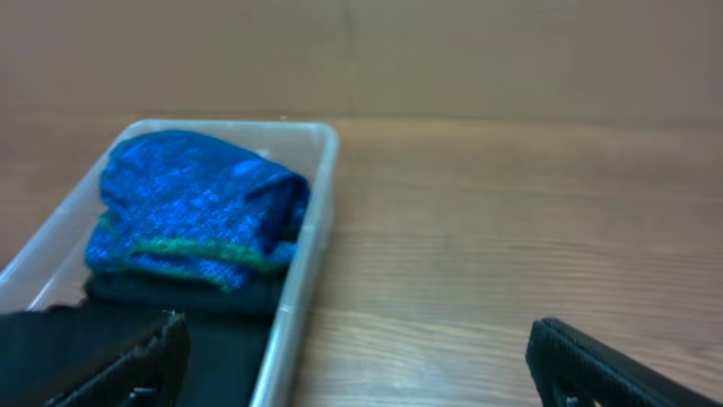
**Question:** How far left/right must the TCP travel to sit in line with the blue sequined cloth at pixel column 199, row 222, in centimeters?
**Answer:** 15 centimeters to the left

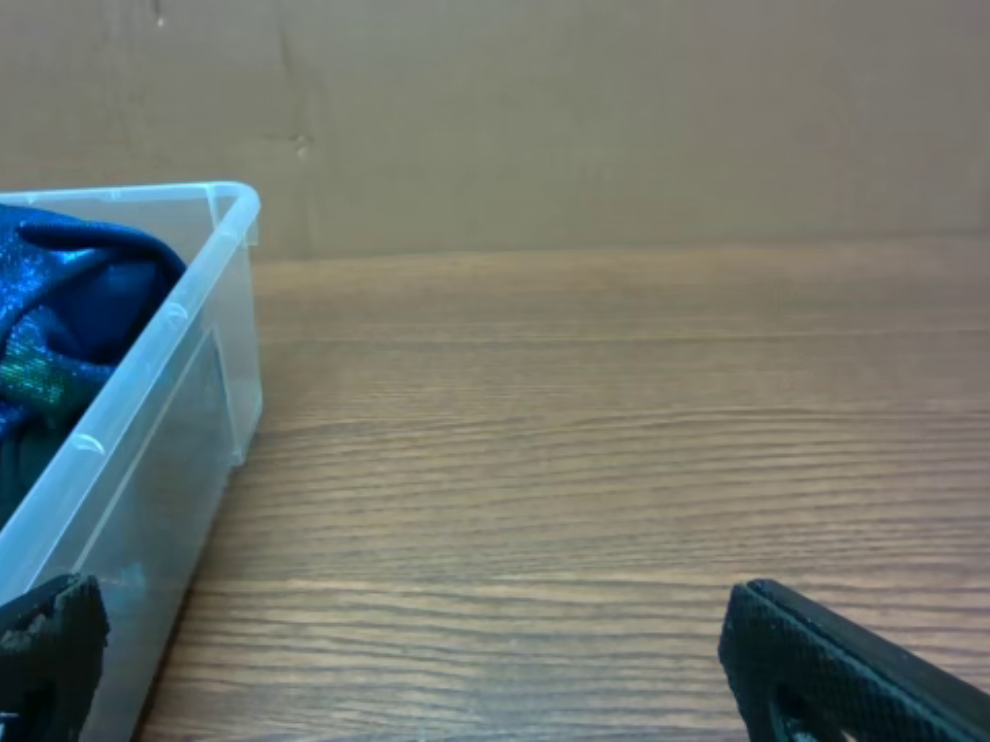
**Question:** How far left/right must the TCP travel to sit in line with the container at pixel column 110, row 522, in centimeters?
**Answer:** 9 centimeters to the left

